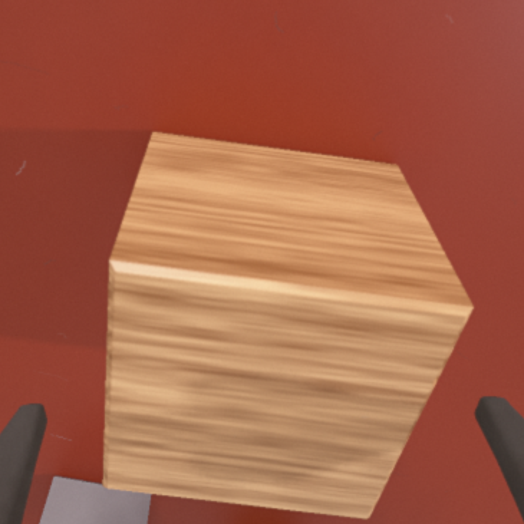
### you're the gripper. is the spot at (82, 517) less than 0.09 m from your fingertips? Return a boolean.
false

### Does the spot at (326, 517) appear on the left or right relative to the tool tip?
right

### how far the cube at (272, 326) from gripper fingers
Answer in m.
0.021 m

